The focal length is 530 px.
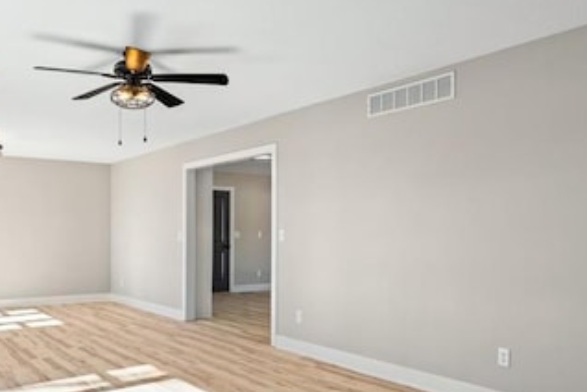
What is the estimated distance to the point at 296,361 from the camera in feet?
16.9

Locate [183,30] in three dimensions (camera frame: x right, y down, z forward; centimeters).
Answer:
(-75, -108, 348)

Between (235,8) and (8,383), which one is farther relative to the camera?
(8,383)

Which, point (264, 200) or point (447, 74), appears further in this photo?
point (264, 200)

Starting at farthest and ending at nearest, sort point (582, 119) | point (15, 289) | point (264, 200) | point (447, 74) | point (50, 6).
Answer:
point (264, 200), point (15, 289), point (447, 74), point (582, 119), point (50, 6)

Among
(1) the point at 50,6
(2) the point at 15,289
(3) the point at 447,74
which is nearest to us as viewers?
(1) the point at 50,6

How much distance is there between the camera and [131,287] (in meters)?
8.73

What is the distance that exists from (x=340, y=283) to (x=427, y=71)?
2033 mm

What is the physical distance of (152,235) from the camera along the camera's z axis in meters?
8.21

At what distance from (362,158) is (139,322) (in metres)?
4.06

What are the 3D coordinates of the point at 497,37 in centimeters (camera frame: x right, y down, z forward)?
(133, -104, 391)

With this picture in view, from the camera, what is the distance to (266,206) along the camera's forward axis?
38.6 feet

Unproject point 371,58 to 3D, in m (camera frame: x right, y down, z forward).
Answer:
(0.55, -1.02, 4.22)

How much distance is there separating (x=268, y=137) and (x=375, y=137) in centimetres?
155

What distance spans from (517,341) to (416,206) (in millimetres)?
1284

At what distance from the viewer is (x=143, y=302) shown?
8358 millimetres

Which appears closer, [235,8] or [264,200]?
[235,8]

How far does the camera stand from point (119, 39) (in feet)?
11.7

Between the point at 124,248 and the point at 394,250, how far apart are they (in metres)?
5.79

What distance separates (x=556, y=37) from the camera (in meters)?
3.87

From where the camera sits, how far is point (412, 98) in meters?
4.66

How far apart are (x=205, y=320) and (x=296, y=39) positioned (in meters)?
4.78

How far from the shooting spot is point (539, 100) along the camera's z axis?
3917 mm
